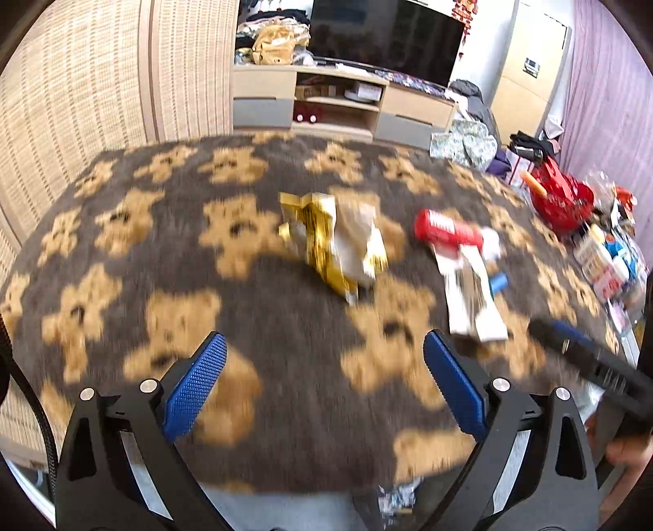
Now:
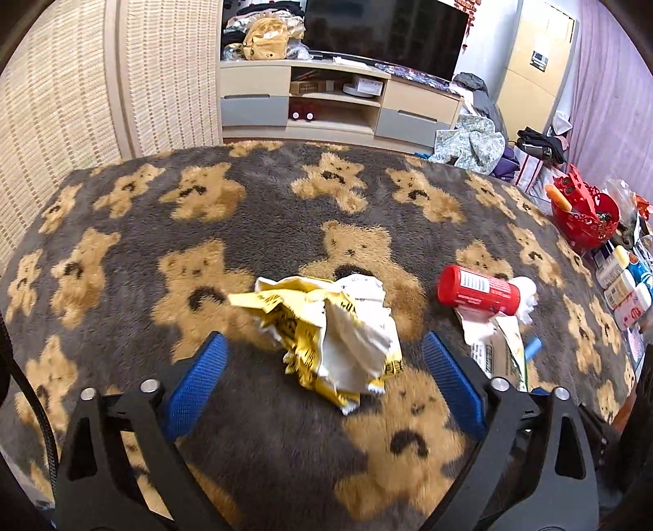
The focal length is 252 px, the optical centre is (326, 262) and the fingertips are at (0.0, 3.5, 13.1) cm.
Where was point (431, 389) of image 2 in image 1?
[412, 295]
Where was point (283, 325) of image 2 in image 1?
[308, 220]
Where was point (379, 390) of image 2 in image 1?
[372, 277]
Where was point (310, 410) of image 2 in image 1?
[321, 299]
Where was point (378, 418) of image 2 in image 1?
[372, 309]
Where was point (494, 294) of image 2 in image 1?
[459, 234]
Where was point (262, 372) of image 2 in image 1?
[286, 274]
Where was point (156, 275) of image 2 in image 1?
[200, 217]
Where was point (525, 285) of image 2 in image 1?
[488, 234]
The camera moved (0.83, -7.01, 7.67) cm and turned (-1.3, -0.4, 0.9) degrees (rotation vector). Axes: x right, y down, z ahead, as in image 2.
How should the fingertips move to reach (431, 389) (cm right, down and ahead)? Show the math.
Match in image 1: (412, 295)
Lens distortion: too large to triangulate
Depth ≈ 16.2 cm
Right of the camera ≈ 7.9 cm
Down from the camera ≈ 9.7 cm
From the fingertips = (right, down, depth) - fingertips = (7.9, 9.7, 16.2) - (0.0, 3.5, 13.1) = (7.9, 6.2, 3.1) cm
Would the fingertips close on that exact spot? no
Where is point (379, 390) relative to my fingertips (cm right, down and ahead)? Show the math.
Match in image 1: (372, 277)
Lens distortion: too large to triangulate
Depth ≈ 13.8 cm
Right of the camera ≈ 3.2 cm
Down from the camera ≈ 7.8 cm
From the fingertips = (right, down, depth) - fingertips = (3.2, 7.8, 13.8) - (0.0, 3.5, 13.1) = (3.2, 4.3, 0.7) cm
Would the fingertips close on that exact spot? no
